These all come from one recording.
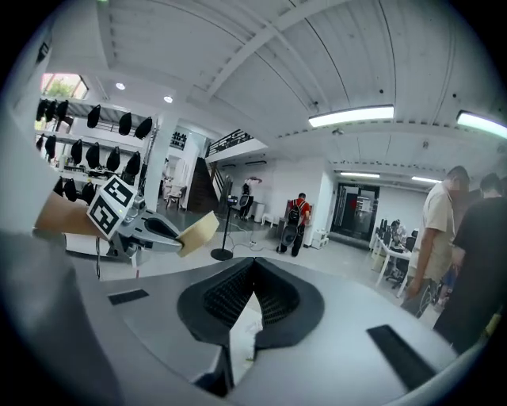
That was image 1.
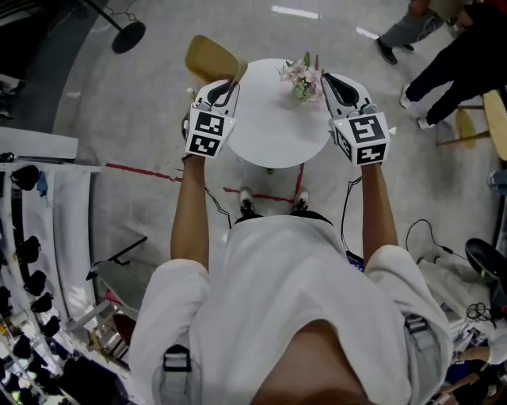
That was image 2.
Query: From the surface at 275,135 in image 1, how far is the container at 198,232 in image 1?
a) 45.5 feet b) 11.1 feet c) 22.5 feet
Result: b
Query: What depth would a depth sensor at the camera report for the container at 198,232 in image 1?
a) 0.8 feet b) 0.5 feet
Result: a
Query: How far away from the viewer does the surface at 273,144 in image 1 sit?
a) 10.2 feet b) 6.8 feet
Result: a
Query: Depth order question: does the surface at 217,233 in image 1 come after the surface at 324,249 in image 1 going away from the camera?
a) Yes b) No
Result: b
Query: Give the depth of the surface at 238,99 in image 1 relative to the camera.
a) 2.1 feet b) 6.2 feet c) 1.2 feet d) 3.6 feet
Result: b
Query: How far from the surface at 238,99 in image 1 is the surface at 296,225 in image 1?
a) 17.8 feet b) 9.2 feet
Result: b
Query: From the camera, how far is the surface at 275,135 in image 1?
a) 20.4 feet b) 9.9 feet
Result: b
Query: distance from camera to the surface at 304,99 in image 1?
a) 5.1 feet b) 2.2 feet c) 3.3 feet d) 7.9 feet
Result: a
